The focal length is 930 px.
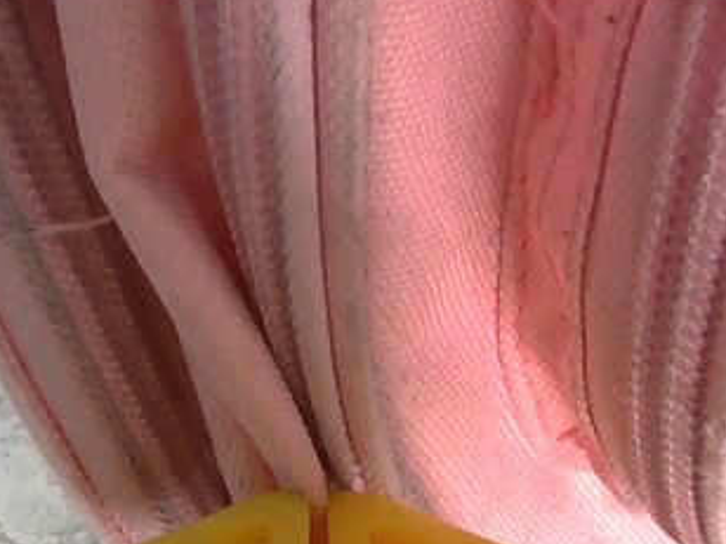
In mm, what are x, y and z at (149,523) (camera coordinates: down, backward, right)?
(30, -113, -26)

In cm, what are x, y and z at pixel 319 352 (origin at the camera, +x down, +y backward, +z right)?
(0.7, -8.8, -0.4)

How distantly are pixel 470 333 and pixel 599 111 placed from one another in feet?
0.09

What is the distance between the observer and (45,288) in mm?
97

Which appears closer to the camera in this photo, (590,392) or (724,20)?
(724,20)

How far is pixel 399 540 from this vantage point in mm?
81

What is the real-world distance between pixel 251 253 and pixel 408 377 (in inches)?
0.87

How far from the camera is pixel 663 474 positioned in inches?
3.89

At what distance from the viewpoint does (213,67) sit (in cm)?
7.4

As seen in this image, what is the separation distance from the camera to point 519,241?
10.0 centimetres

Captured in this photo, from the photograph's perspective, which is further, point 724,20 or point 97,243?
point 97,243

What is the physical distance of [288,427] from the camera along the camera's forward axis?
89 millimetres

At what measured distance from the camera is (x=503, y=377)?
0.11 m

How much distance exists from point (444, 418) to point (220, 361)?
0.089ft

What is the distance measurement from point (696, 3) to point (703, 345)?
3.1cm

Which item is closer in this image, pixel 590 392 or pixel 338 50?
pixel 338 50

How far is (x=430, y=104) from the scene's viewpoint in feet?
0.27

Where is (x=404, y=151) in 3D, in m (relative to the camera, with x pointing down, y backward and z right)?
(-0.011, -0.083, 0.004)

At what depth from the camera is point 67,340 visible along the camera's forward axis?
100 mm
